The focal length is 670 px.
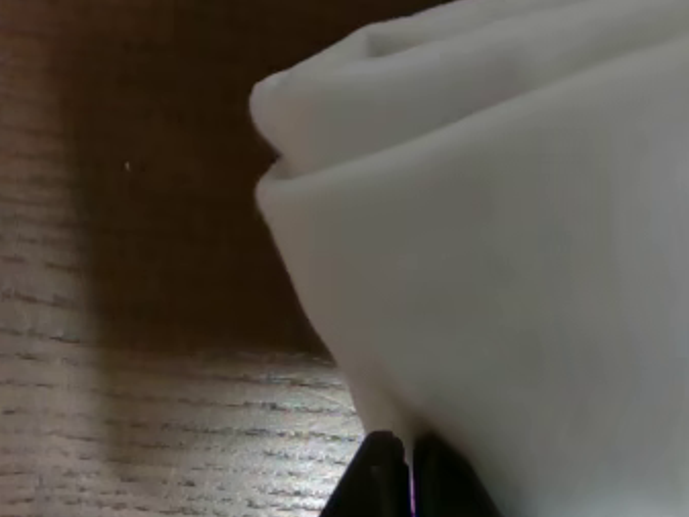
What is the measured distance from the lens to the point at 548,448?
0.112 m

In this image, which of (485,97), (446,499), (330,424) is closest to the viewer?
(446,499)

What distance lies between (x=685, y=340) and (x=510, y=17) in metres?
0.062

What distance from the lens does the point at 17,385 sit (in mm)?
110

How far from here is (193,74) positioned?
10.0 centimetres

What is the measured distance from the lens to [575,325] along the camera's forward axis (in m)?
0.107

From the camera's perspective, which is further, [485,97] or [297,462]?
[297,462]

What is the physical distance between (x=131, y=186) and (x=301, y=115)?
0.093 feet

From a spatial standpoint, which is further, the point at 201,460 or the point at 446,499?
the point at 201,460

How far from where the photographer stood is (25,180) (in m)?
0.102

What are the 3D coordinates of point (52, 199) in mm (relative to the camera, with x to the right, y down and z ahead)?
(-43, -9, 103)

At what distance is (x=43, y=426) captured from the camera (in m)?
0.112

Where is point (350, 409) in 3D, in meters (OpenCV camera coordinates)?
(0.001, 0.026, 0.117)

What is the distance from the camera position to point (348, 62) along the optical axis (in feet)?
0.320

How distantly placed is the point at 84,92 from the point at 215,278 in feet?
0.110

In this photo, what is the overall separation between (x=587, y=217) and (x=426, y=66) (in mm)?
35

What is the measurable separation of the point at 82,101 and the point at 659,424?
0.108 metres

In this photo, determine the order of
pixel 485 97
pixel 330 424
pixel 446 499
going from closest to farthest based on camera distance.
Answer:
1. pixel 446 499
2. pixel 485 97
3. pixel 330 424

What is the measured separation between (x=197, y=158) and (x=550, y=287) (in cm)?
5.9

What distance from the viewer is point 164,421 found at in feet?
0.375

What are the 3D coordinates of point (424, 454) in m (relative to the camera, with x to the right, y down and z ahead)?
(0.010, 0.025, 0.085)

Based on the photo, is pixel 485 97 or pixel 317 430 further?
pixel 317 430

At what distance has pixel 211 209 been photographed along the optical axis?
10.6 centimetres
